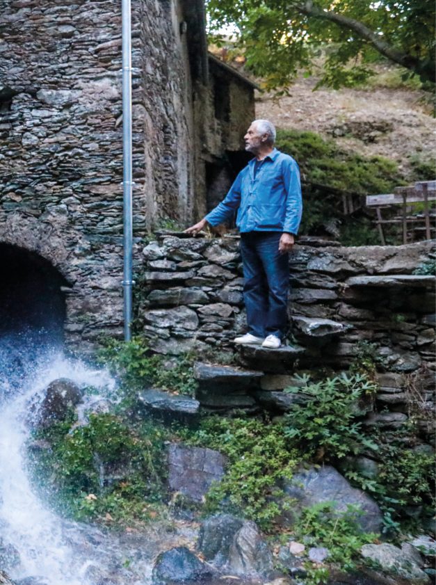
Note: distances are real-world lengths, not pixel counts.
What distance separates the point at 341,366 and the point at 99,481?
103 inches

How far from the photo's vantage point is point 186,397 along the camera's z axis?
5.09 meters

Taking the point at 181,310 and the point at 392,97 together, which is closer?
the point at 181,310

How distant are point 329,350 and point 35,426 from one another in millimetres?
3096

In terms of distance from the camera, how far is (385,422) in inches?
201

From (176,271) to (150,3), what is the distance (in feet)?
12.4

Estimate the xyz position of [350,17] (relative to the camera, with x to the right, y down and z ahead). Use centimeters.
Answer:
(218, -452, 841)

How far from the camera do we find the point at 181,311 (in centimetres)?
552

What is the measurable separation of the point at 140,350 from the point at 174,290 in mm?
754

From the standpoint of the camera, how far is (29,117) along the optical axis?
6328 millimetres

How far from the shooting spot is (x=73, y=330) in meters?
6.08

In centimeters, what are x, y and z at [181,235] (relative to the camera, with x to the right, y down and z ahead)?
(-42, -64, 576)

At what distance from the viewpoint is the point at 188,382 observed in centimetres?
526

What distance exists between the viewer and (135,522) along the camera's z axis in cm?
429

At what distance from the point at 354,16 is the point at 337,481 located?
25.0 ft

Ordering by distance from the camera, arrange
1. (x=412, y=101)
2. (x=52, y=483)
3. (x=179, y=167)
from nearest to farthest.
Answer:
(x=52, y=483), (x=179, y=167), (x=412, y=101)

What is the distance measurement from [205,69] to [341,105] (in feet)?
20.6

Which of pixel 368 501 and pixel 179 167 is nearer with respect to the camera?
pixel 368 501

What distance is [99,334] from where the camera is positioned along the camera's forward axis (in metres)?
6.04

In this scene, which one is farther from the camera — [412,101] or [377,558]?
[412,101]

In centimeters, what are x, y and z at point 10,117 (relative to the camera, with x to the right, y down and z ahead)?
(-259, -219, 637)

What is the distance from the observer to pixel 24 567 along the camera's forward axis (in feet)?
12.6

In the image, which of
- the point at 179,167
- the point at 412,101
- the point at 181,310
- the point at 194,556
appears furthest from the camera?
the point at 412,101
